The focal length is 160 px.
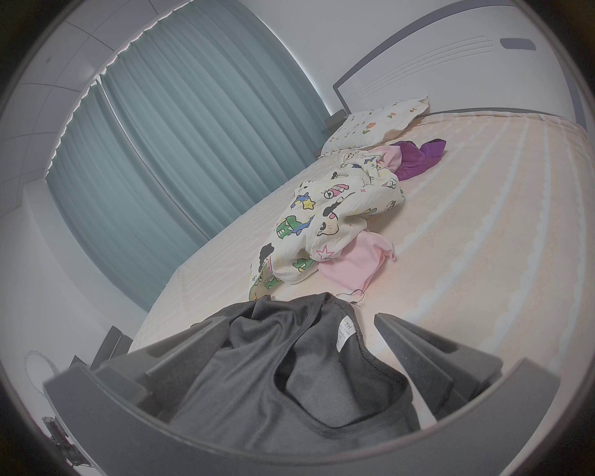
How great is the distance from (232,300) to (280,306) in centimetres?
19.8

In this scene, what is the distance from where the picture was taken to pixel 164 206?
1.27m

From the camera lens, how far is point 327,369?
118 mm

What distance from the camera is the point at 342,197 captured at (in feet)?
0.68

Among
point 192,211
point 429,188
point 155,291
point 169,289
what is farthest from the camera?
point 155,291

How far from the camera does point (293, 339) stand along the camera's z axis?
153 millimetres

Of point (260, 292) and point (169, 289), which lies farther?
point (169, 289)

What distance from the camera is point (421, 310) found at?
12.8 cm

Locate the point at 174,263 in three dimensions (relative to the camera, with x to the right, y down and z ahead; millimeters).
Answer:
(-1367, 276, 1516)

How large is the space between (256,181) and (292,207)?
1.28 m

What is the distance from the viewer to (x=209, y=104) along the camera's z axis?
103.3 cm

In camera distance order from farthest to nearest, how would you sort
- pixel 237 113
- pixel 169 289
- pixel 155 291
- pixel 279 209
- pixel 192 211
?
pixel 155 291, pixel 192 211, pixel 237 113, pixel 169 289, pixel 279 209

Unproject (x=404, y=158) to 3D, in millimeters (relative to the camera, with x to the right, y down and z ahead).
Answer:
(256, -193, 316)

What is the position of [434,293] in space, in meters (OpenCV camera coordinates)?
(0.143, 0.056, 0.131)

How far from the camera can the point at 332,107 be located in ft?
3.91

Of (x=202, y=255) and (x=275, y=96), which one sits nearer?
(x=202, y=255)

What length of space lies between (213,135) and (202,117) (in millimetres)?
201

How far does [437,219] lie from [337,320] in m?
0.20

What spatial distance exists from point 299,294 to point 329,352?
0.12m

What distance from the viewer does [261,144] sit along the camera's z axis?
130.4cm

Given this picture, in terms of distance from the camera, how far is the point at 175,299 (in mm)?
587

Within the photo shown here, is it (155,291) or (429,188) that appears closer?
(429,188)

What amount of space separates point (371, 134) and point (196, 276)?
1.00 m
